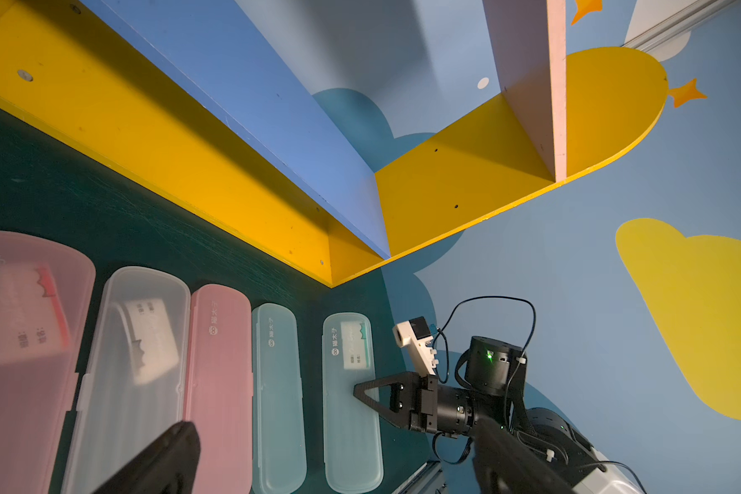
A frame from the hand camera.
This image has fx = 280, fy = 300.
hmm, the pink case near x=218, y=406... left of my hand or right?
left
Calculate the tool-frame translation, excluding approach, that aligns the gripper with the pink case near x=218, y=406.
124mm to the left, 168mm down
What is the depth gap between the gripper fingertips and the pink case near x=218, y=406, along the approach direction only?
139mm
